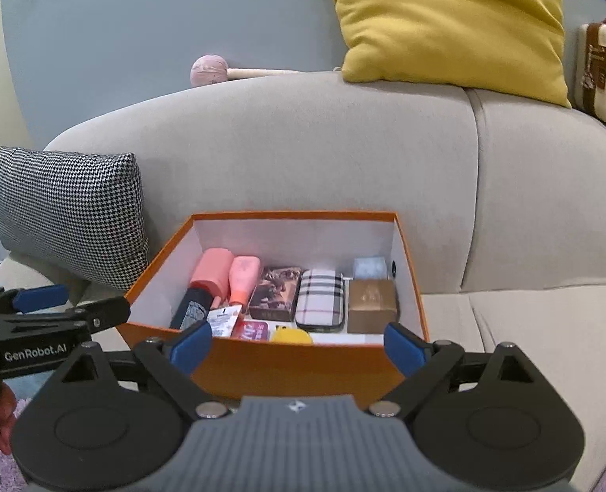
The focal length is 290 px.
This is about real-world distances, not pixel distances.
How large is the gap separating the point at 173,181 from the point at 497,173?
1.502 ft

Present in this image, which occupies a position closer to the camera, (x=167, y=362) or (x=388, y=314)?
(x=167, y=362)

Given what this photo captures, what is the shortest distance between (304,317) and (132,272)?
11.33 inches

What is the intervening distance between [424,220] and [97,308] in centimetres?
37.7

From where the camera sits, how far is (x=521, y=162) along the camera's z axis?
315mm

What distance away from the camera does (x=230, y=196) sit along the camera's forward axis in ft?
1.285

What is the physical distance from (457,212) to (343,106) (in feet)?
0.672

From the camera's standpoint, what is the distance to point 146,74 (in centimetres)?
45.2

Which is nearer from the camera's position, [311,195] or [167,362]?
[167,362]

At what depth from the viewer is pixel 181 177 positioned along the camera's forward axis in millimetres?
390

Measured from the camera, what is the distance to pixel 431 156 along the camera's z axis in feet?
1.113

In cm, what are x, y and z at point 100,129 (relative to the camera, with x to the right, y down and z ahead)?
(-35.7, -21.0, 39.7)

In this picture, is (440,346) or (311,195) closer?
(440,346)

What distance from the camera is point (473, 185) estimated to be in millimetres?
339

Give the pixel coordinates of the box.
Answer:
(296,365)

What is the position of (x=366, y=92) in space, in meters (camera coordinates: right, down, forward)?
(0.081, -0.199, 0.337)

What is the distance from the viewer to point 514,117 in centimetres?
30.9

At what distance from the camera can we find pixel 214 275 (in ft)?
1.298
